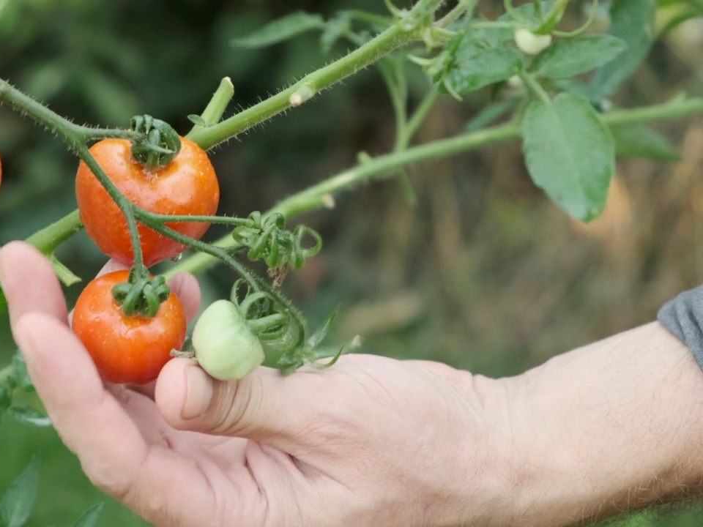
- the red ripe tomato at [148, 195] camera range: 0.541m.
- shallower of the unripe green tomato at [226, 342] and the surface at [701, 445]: The unripe green tomato at [226, 342].
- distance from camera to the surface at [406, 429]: 0.631m.
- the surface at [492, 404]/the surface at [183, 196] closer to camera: The surface at [183, 196].
